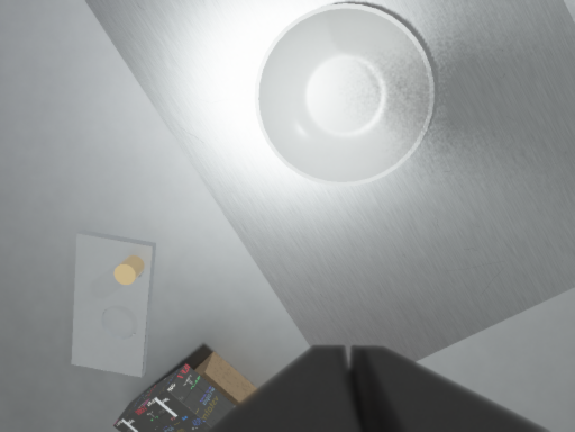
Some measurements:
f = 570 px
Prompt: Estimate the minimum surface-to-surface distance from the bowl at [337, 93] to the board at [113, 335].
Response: Roughly 13.3 centimeters.

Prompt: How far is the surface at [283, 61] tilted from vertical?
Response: Roughly 42 deg.

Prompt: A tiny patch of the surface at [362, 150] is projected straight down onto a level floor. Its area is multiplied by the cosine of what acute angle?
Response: Roughly 37 deg.

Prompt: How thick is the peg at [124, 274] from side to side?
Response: Roughly 1.8 centimeters.

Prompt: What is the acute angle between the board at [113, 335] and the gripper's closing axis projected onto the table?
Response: Roughly 83 deg.

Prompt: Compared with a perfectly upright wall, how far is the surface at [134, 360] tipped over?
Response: Roughly 90 deg.

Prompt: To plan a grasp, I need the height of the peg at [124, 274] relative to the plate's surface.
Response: Roughly 2.1 centimeters.

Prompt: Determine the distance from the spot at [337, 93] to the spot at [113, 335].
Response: Roughly 28.0 centimeters.

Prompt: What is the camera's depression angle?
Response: Roughly 73 deg.

